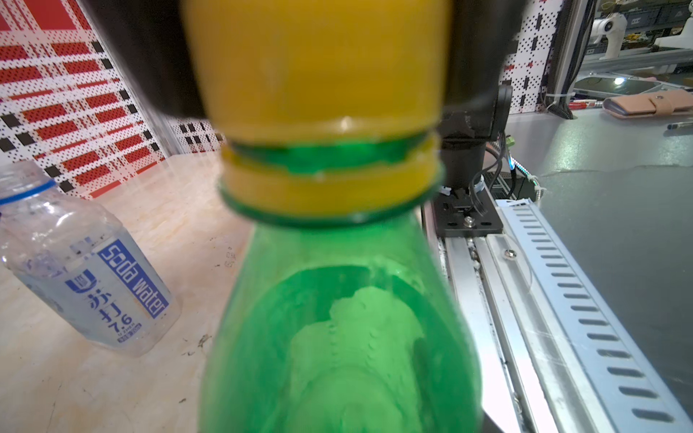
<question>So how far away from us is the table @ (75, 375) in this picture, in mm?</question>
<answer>Approximately 213 mm.</answer>
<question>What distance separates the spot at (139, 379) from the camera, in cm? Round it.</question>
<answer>The spot at (139, 379) sits about 20 cm away.</answer>
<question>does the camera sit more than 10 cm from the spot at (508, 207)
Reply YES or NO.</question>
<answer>YES.</answer>
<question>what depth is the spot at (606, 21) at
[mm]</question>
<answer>Somewhere near 793 mm.</answer>
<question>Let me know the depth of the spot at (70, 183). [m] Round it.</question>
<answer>About 0.55 m from the camera.</answer>
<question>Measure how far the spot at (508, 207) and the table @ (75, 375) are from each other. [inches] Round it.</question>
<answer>19 in</answer>
